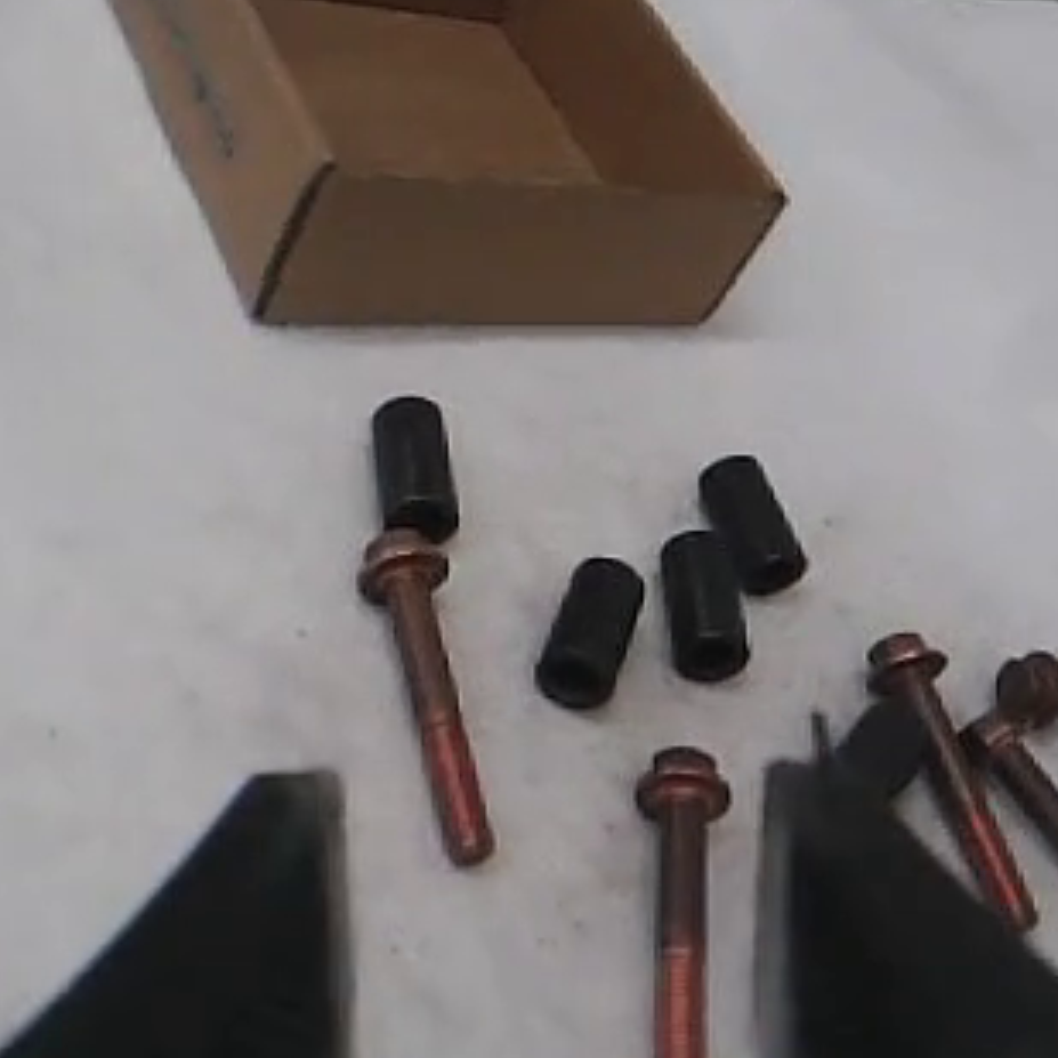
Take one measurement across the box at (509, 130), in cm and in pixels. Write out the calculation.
Real size ≈ 18.2 cm
Endpoints: (128, 47), (783, 191)
Apparent size = sqrt((783 - 128)^2 + (191 - 47)^2) = 671 px
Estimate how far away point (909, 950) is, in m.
0.09
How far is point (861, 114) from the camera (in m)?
0.63
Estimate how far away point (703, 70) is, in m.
0.60
